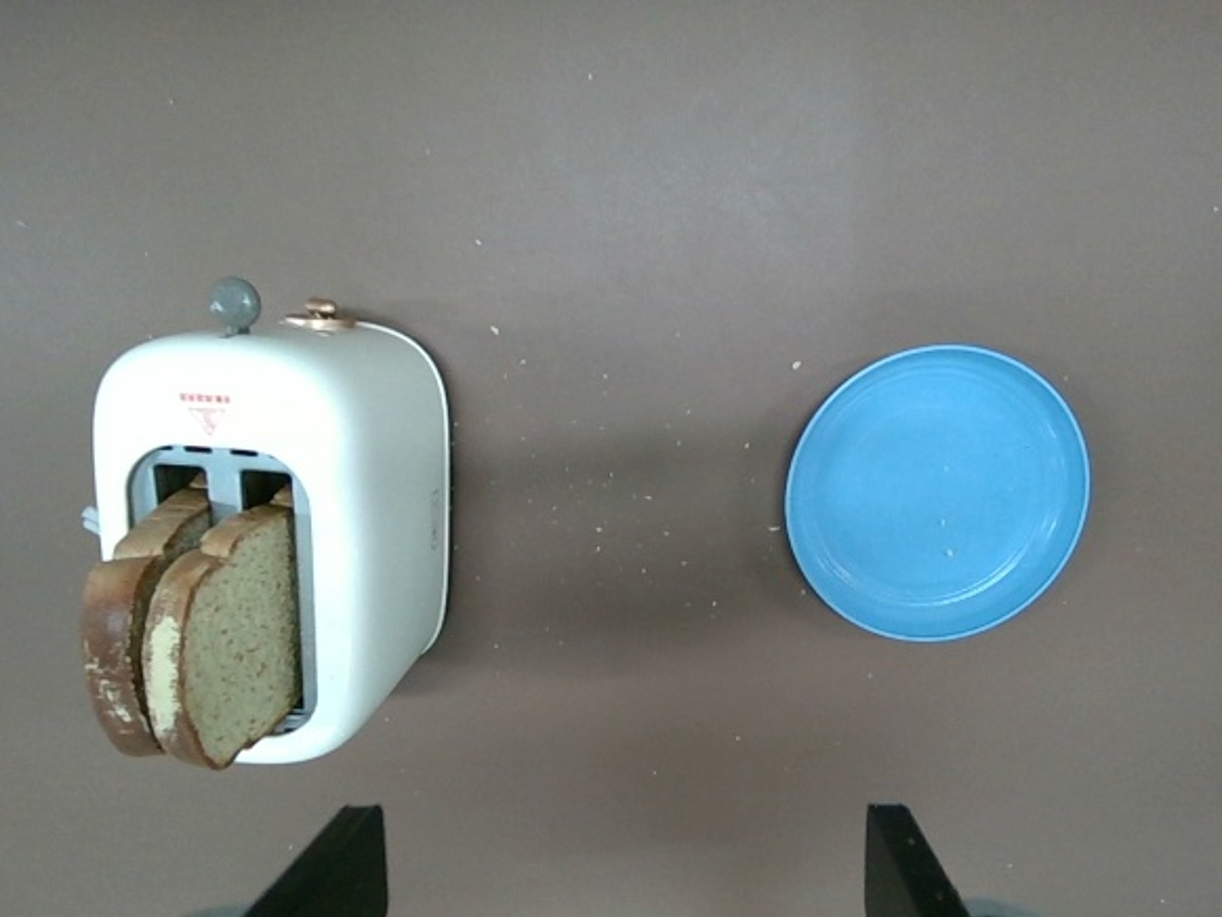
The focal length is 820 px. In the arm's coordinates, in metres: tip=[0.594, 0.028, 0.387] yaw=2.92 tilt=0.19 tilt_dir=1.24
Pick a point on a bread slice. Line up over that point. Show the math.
Bread slice: at (221, 621)
Spot straight below the gripper: (675, 442)
Error right in the image ≈ -0.197 m
Error up in the image ≈ -0.036 m
Image right, in the arm's axes = (cos(yaw), sin(yaw)) = (cos(2.92), sin(2.92)) = (-0.976, 0.220)
Image up, in the arm's axes = (-sin(yaw), cos(yaw)) = (-0.220, -0.976)
Move = error right · image right + error up · image up = -0.197 · (-0.976, 0.220) + (-0.036) · (-0.220, -0.976) = (0.200, -0.008) m
Goal = tip + move = (0.594, 0.028) + (0.200, -0.008) = (0.794, 0.020) m
Distance to move = √(0.200² + (-0.008)²) = 0.200 m
Lined up already (within 0.02 m)? 0.200 ≥ 0.02, so no
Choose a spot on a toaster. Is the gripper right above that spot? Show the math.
Toaster: at (324, 400)
Spot straight below the gripper: (675, 442)
Error right in the image ≈ -0.161 m
Error up in the image ≈ 0.054 m
Image right, in the arm's axes = (cos(yaw), sin(yaw)) = (cos(2.92), sin(2.92)) = (-0.976, 0.220)
Image up, in the arm's axes = (-sin(yaw), cos(yaw)) = (-0.220, -0.976)
Move = error right · image right + error up · image up = -0.161 · (-0.976, 0.220) + 0.054 · (-0.220, -0.976) = (0.145, -0.088) m
Goal = tip + move = (0.594, 0.028) + (0.145, -0.088) = (0.739, -0.060) m
Distance to move = √(0.145² + (-0.088)²) = 0.170 m
Lined up (within 0.02 m)? 0.170 ≥ 0.02, so no
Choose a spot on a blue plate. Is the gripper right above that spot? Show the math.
Blue plate: at (937, 488)
Spot straight below the gripper: (675, 442)
Error right in the image ≈ 0.175 m
Error up in the image ≈ -0.034 m
Image right, in the arm's axes = (cos(yaw), sin(yaw)) = (cos(2.92), sin(2.92)) = (-0.976, 0.220)
Image up, in the arm's axes = (-sin(yaw), cos(yaw)) = (-0.220, -0.976)
Move = error right · image right + error up · image up = 0.175 · (-0.976, 0.220) + (-0.034) · (-0.220, -0.976) = (-0.163, 0.072) m
Goal = tip + move = (0.594, 0.028) + (-0.163, 0.072) = (0.431, 0.100) m
Distance to move = √((-0.163)² + 0.072²) = 0.178 m
Lined up (within 0.02 m)? 0.178 ≥ 0.02, so no
